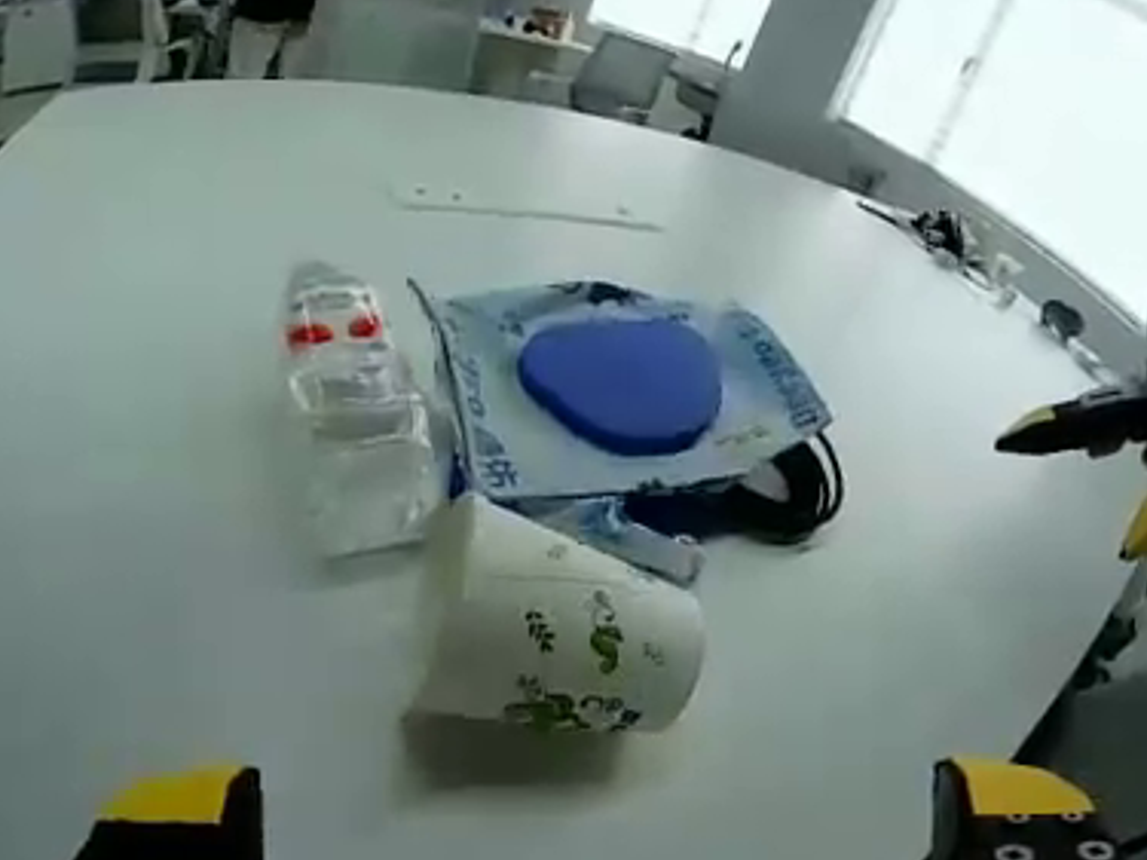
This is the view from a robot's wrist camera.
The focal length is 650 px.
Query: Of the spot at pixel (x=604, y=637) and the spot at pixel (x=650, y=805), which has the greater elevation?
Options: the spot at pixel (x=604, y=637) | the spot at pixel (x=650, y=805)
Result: the spot at pixel (x=604, y=637)
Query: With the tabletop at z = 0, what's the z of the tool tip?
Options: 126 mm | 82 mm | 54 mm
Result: 82 mm
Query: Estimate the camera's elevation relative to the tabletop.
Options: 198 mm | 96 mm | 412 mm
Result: 198 mm
